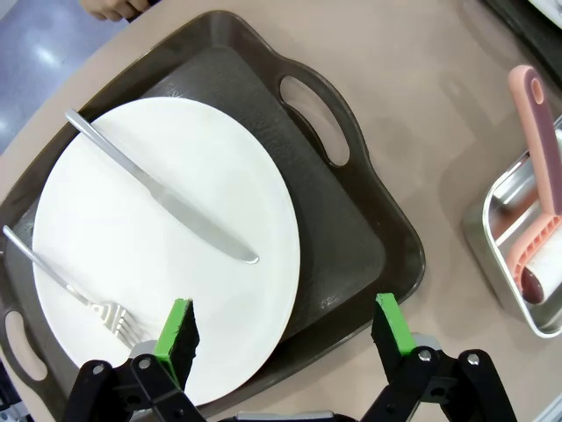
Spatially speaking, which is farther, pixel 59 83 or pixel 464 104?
pixel 59 83

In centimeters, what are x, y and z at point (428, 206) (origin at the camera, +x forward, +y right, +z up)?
(23.1, 11.7, 0.8)

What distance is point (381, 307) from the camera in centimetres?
12.4

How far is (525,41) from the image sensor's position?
225 mm

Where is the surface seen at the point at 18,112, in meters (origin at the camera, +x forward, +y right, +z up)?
(1.310, -1.492, 0.594)

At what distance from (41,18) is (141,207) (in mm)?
2309

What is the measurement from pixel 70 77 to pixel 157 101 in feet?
0.535

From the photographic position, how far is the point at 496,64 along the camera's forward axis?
234 mm

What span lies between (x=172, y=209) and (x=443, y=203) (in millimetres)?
214

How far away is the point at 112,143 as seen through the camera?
0.248m

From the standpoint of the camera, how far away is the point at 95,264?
246mm

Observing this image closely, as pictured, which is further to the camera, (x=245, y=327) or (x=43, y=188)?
(x=43, y=188)

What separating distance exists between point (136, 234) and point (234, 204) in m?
0.089

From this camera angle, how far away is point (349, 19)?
0.255 metres

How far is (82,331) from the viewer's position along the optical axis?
0.237 meters

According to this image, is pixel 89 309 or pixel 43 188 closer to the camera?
pixel 89 309

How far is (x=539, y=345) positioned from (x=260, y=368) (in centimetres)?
25.4

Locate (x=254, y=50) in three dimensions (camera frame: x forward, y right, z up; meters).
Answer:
(0.245, -0.022, 0.140)

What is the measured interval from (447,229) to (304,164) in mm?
125

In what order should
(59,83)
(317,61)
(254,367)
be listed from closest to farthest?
(254,367) → (317,61) → (59,83)

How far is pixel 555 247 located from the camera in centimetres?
17.5

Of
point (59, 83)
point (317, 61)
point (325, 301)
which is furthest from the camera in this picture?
point (59, 83)

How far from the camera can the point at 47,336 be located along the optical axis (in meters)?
0.259
